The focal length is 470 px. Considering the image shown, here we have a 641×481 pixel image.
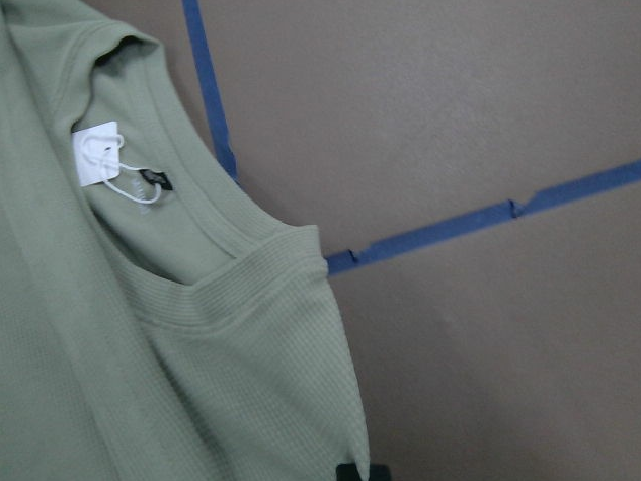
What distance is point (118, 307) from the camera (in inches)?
8.57

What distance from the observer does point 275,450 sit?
0.594 feet

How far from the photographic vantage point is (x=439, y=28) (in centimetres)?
25.9

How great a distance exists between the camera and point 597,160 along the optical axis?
21.9 centimetres

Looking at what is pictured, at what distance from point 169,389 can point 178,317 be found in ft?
0.101

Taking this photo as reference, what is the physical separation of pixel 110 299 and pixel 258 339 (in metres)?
0.080

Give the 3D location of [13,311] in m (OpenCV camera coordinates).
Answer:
(-0.156, 0.036, 0.239)

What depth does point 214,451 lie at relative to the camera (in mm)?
193

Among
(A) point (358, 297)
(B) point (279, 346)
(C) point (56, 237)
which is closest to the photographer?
(B) point (279, 346)

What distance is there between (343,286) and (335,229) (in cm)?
2.9

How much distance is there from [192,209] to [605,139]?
0.203 metres

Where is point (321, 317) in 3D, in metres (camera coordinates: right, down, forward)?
(0.000, 0.030, 0.181)

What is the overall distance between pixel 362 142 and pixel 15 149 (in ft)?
0.626

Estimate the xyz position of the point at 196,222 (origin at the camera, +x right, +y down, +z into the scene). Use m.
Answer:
(-0.062, -0.009, 0.234)

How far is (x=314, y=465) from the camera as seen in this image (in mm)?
174

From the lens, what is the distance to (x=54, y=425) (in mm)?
217

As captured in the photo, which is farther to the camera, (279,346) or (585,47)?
(585,47)

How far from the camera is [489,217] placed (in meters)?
0.218

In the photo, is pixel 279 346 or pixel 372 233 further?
pixel 372 233

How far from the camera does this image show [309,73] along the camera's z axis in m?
0.264

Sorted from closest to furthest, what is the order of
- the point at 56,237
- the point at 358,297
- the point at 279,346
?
the point at 279,346 → the point at 358,297 → the point at 56,237

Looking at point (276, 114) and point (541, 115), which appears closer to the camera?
point (541, 115)

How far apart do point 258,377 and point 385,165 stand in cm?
11.9
